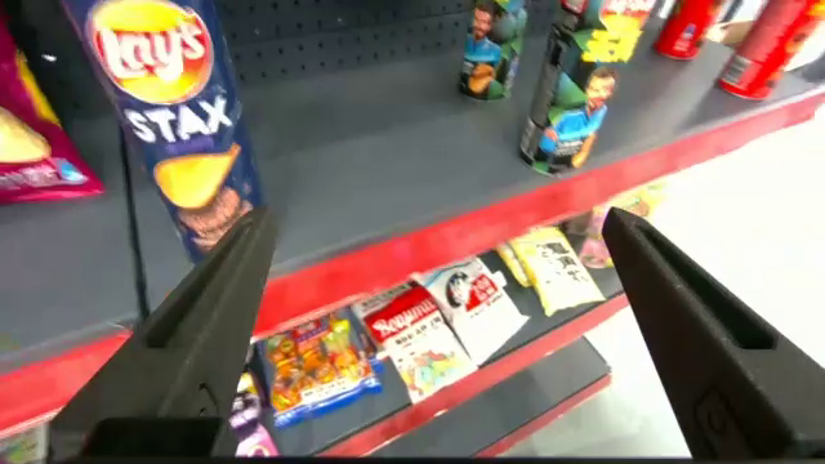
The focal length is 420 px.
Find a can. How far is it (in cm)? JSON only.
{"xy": [152, 40], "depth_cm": 18.5}
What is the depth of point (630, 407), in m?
1.23
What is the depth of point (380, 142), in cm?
42.3
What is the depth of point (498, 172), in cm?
39.4
